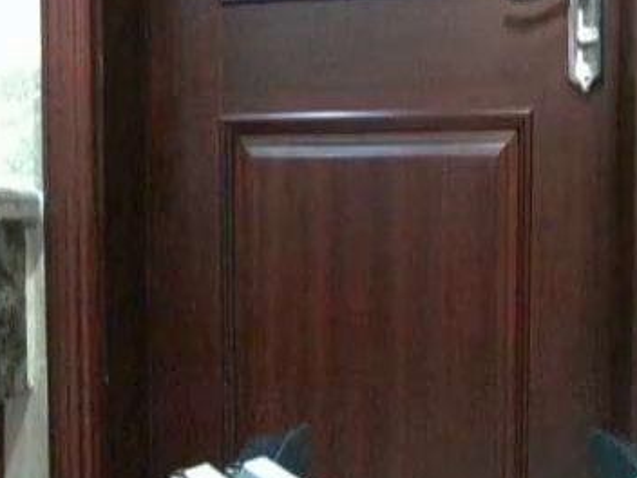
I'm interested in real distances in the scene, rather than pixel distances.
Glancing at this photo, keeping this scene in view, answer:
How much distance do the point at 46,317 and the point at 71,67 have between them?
0.246 meters

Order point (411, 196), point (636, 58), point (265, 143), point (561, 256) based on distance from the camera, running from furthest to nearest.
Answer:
1. point (265, 143)
2. point (411, 196)
3. point (561, 256)
4. point (636, 58)

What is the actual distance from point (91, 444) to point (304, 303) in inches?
12.05

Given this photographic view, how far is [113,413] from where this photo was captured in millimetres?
845

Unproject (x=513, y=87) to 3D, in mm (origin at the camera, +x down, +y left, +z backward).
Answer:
(-150, -258, -749)

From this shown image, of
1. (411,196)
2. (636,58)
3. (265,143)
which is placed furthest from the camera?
(265,143)

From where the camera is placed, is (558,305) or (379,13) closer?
(558,305)

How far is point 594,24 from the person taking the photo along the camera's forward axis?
2.293ft

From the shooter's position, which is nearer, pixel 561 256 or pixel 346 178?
pixel 561 256

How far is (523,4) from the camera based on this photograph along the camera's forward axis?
2.433 feet

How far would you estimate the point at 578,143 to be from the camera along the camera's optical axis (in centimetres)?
72.3

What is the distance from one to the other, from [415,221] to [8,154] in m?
0.543

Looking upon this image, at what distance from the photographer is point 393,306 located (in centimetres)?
80.4

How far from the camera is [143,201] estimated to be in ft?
2.943

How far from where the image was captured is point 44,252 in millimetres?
834

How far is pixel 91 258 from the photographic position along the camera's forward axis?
82.0 centimetres

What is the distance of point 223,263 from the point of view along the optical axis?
87.5 centimetres

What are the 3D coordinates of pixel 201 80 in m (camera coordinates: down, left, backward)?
(-0.168, 0.161, -0.878)

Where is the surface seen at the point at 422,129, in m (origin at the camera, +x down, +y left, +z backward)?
(-0.111, -0.142, -0.786)

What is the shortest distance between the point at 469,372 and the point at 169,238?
0.454 meters

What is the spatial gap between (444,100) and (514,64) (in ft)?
0.328

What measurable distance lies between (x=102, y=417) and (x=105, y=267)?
0.149 meters
